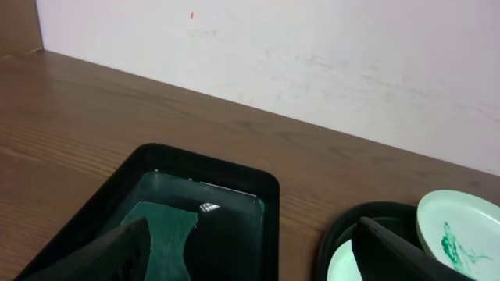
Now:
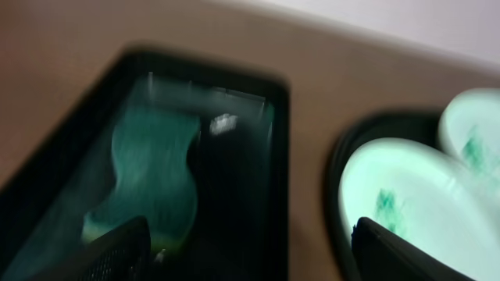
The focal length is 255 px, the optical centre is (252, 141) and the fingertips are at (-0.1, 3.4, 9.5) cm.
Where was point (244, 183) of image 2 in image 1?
[235, 278]
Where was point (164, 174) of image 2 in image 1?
[163, 268]
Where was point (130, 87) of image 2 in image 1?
[137, 181]
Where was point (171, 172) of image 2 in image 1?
[169, 266]
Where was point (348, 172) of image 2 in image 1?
[332, 269]
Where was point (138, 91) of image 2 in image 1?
[144, 185]
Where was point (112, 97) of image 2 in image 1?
[121, 190]
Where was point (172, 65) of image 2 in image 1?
[176, 164]
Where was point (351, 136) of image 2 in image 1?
[335, 231]
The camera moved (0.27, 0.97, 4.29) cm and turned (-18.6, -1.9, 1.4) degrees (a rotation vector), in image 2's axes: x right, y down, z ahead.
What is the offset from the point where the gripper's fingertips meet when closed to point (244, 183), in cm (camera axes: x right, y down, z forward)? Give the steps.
Match in image 1: (235, 278)
Lens distortion: small
Corrected for the turn = (235, 278) rotated by (18.6, 1.9, -1.4) degrees = (247, 184)
Parallax in x = 247 - 244 = 3 px, too small to triangulate
Depth ~ 25.2 cm
Right of the camera = (x - centre x) * depth / focal length = (244 - 252) * 25.2 / 255 = -0.8 cm
Down from the camera = (y - centre y) * depth / focal length = (183 - 141) * 25.2 / 255 = 4.2 cm
From the fingertips = (right, down, depth) - fingertips = (-0.8, 4.2, 25.2) - (-0.1, 3.4, 9.5) = (-0.7, 0.8, 15.7) cm
Is that point where the fingertips would close? no
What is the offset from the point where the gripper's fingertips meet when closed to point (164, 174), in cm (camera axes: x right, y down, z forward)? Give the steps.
Match in image 1: (163, 268)
Lens distortion: small
Corrected for the turn = (163, 268) rotated by (18.6, 1.9, -1.4) degrees = (182, 177)
Parallax in x = 182 - 164 = 18 px
Pixels from centre = 182 - 252 = -70 px
Depth = (focal length * move right - pixels from centre * move ahead) / parallax = (255 * 0.27 - (-70) * 4.29) / 18 = (68.85 - (-300.3)) / 18 = 369.15 / 18 = 20.5 cm
Right of the camera = (x - centre x) * depth / focal length = (164 - 252) * 20.5 / 255 = -7.1 cm
Down from the camera = (y - centre y) * depth / focal length = (174 - 141) * 20.5 / 255 = 2.7 cm
From the fingertips = (right, down, depth) - fingertips = (-7.1, 2.7, 20.5) - (-0.1, 3.4, 9.5) = (-7.0, -0.7, 11.0) cm
Is that point where the fingertips would close? no
